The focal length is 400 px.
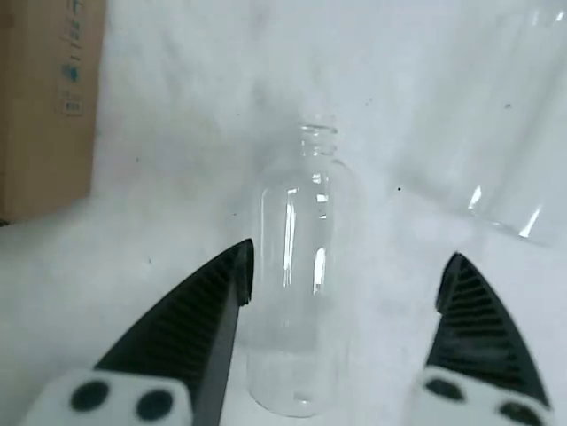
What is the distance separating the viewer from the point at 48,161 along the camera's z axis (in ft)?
0.430

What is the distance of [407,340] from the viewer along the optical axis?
18.4cm

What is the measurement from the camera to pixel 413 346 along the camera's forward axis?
0.185 m

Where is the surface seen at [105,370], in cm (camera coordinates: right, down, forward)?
(-3.7, 3.1, 8.0)

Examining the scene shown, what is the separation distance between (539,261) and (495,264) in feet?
0.065

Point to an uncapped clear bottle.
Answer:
[305, 266]

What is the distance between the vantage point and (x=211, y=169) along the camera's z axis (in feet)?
0.545

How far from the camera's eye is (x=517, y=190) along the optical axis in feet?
0.564

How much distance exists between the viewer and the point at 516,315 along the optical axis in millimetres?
184

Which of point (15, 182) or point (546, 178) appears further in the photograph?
point (546, 178)

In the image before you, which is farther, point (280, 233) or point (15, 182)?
point (280, 233)

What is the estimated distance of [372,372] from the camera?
0.187 meters

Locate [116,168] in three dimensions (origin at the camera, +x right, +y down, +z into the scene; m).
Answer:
(-0.072, -0.019, 0.165)

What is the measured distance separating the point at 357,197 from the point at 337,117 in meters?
0.034

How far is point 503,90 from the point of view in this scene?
0.163 meters

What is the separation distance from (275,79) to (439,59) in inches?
2.59

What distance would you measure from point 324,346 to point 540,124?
0.435 ft
